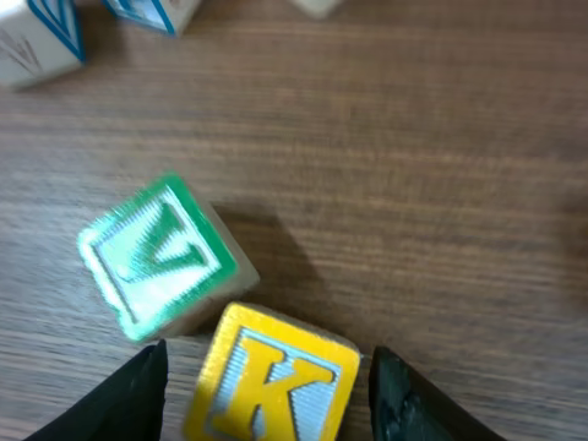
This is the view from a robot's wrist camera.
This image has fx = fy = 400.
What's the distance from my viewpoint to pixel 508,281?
approximately 11.0 centimetres
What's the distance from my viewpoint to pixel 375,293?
approximately 11.2 centimetres
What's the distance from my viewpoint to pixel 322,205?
approximately 11.9 centimetres
